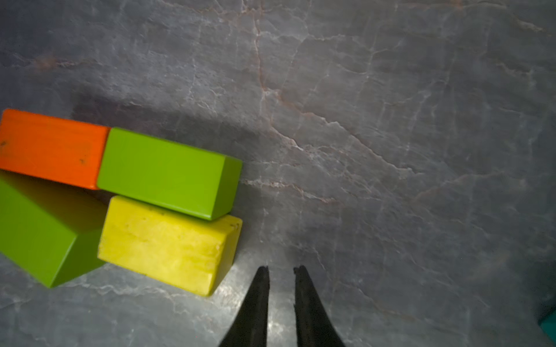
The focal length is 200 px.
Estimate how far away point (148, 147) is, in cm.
9.5
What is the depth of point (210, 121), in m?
0.126
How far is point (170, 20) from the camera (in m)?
0.132
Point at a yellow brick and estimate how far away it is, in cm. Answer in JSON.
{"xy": [178, 248], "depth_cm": 9.0}
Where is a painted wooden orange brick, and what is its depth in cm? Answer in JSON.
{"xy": [53, 148], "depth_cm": 10.0}
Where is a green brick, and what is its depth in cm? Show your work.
Position in the image: (184, 178)
Endpoints: (161, 206), (177, 143)
Size in pixels = sqrt((177 - 161)^2 + (206 - 143)^2) = 65 px
Actual size ≈ 2.9 cm
Depth = focal length * actual size / size in pixels = 200 * 2.9 / 65 = 8.9 cm
